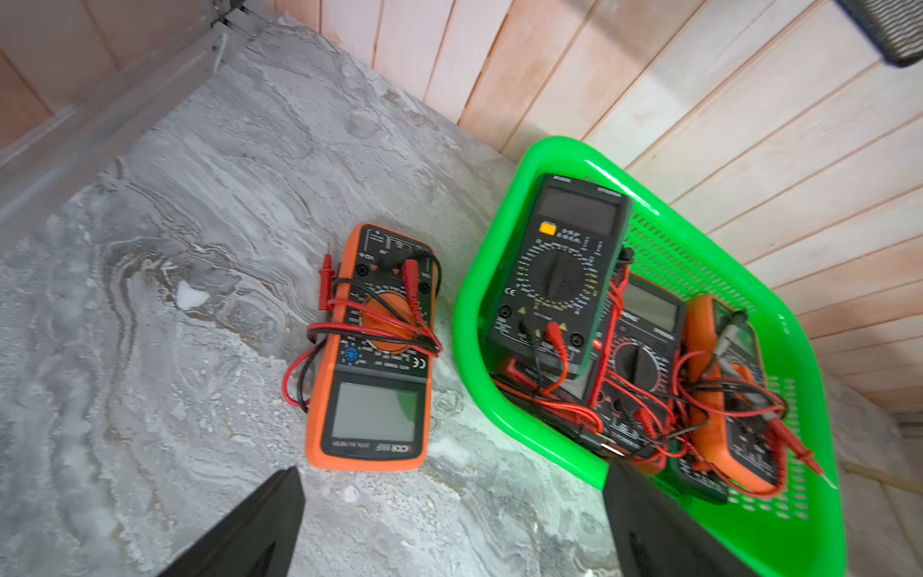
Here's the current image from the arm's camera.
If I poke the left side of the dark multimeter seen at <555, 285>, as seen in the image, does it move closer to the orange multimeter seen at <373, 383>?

No.

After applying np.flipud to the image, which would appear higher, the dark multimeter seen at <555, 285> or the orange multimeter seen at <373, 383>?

The orange multimeter.

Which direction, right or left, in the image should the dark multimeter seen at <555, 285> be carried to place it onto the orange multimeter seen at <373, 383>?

Left.

